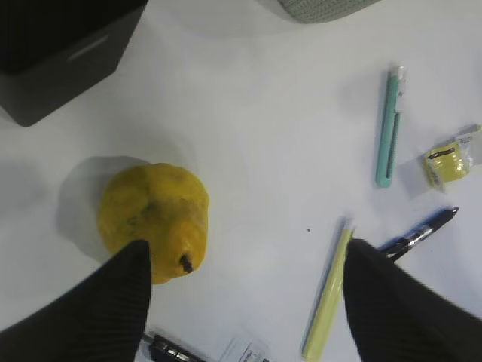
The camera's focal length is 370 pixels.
Input: what's the side-to-side gap from the fingers to the yellow pear
Output: Should be 0.048 m to the left.
Input: I need the approach-axis distance from the fingertips to the yellow pear.
Output: Approx. 0.076 m.
